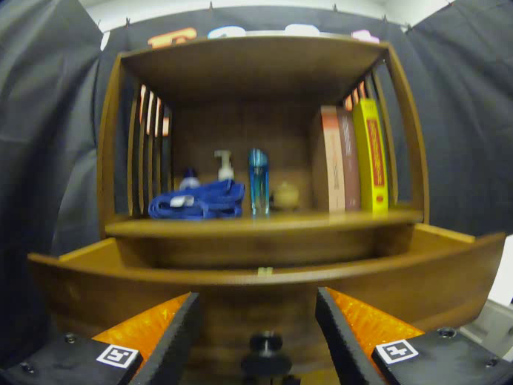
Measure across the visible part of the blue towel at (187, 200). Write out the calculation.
Physical span ~ 20.0 cm
Edges: (151, 203), (242, 197)
Span in pixels = sqrt((242 - 151)**2 + (203 - 197)**2) = 91 px
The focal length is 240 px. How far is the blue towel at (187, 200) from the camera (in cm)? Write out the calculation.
Distance from the camera = focal length * physical span / span in pixels = 240 * 20.0 / 91 = 52.7 cm
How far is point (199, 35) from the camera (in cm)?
108.2
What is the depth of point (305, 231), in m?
0.368
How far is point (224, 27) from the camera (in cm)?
109.6
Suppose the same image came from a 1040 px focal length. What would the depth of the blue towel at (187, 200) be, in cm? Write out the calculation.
Distance from the camera = focal length * physical span / span in pixels = 1040 * 20.0 / 91 = 228.6 cm
